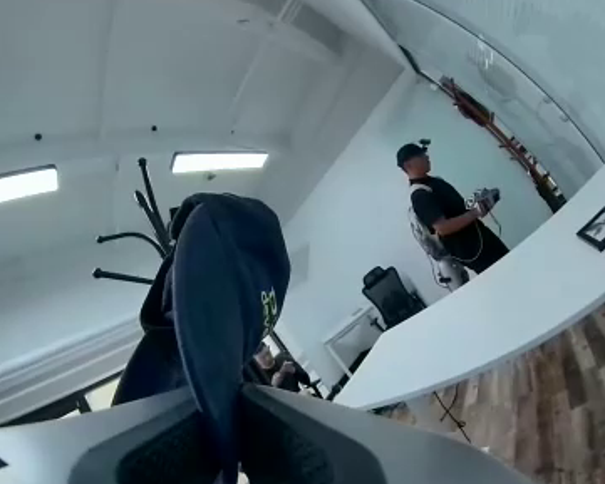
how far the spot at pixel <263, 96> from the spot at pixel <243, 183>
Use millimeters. About 1358 mm.
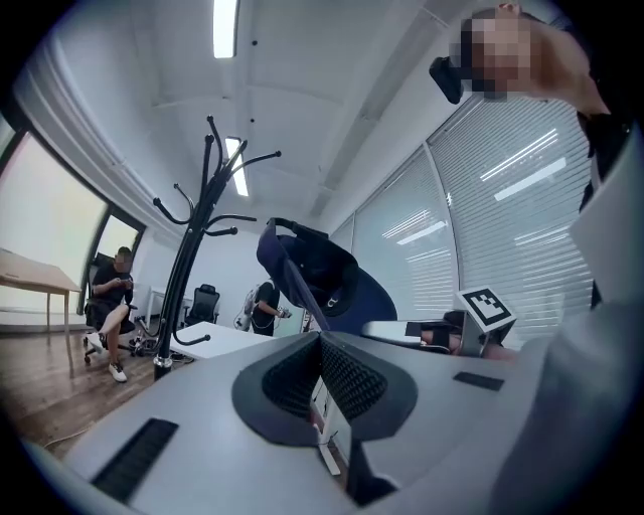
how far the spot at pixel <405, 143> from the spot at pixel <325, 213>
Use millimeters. About 2364 mm.
